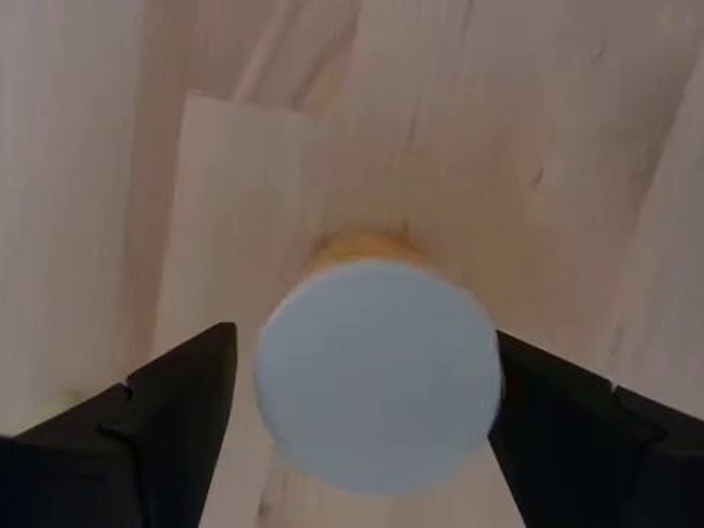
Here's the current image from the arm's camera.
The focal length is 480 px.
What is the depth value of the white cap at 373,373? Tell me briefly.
The white cap at 373,373 sits about 8.5 centimeters away.
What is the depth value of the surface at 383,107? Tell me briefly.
The surface at 383,107 sits about 14.1 centimeters away.
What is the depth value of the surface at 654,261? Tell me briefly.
The surface at 654,261 sits about 15.1 centimeters away.
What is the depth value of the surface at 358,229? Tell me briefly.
The surface at 358,229 sits about 14.8 centimeters away.
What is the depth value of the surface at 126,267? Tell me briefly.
The surface at 126,267 sits about 15.0 centimeters away.
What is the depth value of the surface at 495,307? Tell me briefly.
The surface at 495,307 sits about 15.4 centimeters away.
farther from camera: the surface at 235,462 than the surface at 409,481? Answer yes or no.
Yes.
